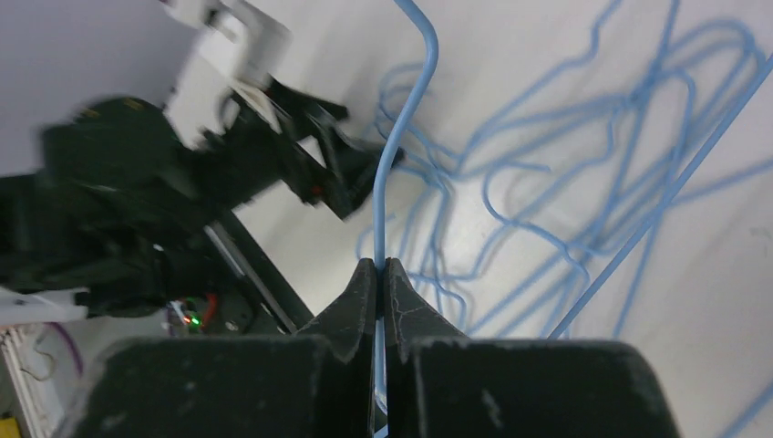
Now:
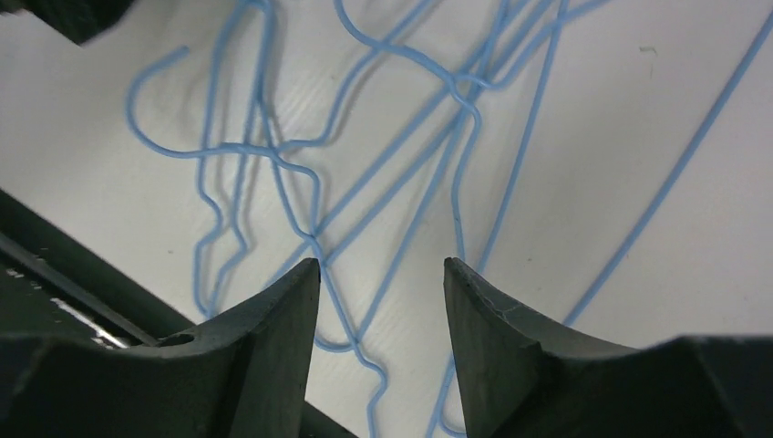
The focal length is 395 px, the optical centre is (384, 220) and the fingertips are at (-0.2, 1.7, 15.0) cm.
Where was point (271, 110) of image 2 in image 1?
[440, 252]
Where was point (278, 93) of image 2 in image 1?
[446, 241]
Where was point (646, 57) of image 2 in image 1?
[758, 239]
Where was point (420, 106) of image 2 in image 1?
[541, 263]
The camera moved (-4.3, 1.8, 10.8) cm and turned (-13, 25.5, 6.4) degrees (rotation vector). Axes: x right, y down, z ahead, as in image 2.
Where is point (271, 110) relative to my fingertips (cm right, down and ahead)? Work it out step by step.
Match in image 1: (440, 252)
Lens distortion: small
Corrected for the turn = (440, 252) rotated by (13, -25.5, -6.4) degrees = (257, 164)
Disparity in y = 164 - 110 = 54 px
Pixels from centre = 164 - 220 = -56 px
Depth = (focal length * move down - pixels from centre * move ahead) / disparity = (395 * 1.8 - (-56) * 10.8) / 54 = (711 - (-604.8)) / 54 = 1315.8 / 54 = 24.4 cm
Right of the camera = (x - centre x) * depth / focal length = (271 - 384) * 24.4 / 395 = -7.0 cm
Down from the camera = (y - centre y) * depth / focal length = (110 - 220) * 24.4 / 395 = -6.8 cm
From the fingertips = (right, down, depth) - fingertips = (-7.0, -6.8, 24.4) - (-0.2, 1.7, 15.0) = (-6.8, -8.5, 9.4) cm
Would the fingertips close on that exact spot? no
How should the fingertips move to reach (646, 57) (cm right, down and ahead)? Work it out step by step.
Match in image 1: (758, 239)
Lens distortion: small
Corrected for the turn = (758, 239) rotated by (13, -25.5, -6.4) degrees = (512, 129)
Disparity in x = 512 - 646 = -134 px
Pixels from centre = 512 - 384 = 128 px
Depth = (focal length * move right - pixels from centre * move ahead) / disparity = (395 * (-4.3) - 128 * 10.8) / (-134) = (-1698.5 - 1382.4) / (-134) = -3080.9 / (-134) = 23.0 cm
Right of the camera ≈ 15.5 cm
Down from the camera ≈ -9.6 cm
From the fingertips = (right, down, depth) - fingertips = (15.5, -9.6, 23.0) - (-0.2, 1.7, 15.0) = (15.7, -11.3, 8.0) cm
Would the fingertips close on that exact spot? no
